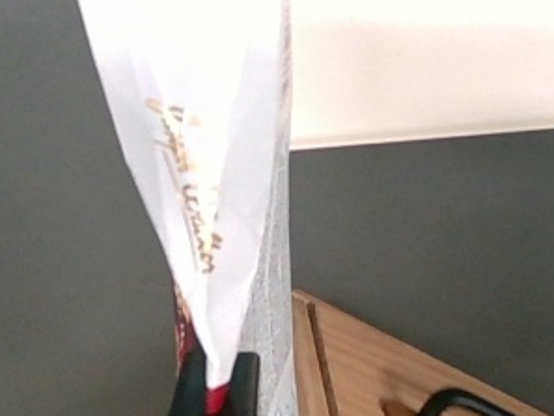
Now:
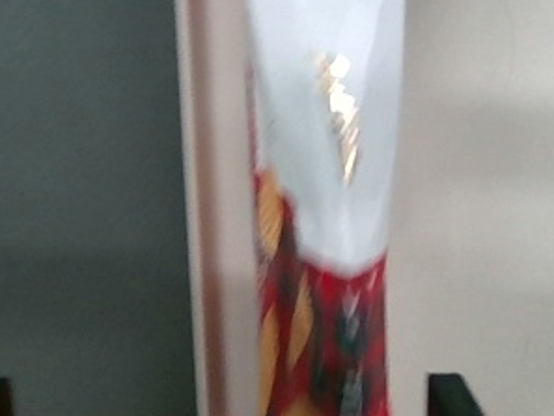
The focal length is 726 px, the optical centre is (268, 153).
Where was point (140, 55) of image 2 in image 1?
out of view
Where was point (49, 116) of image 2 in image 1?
out of view
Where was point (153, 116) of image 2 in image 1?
out of view
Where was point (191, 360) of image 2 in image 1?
hidden
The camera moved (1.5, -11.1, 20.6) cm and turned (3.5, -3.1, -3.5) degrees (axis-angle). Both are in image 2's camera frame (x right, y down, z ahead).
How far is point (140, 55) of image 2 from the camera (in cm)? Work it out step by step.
Same point in image 1: out of view, so can't triangulate
Estimated depth ≈ 27.4 cm
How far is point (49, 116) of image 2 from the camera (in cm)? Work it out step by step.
Same point in image 1: out of view, so can't triangulate
Estimated depth ≈ 28.0 cm
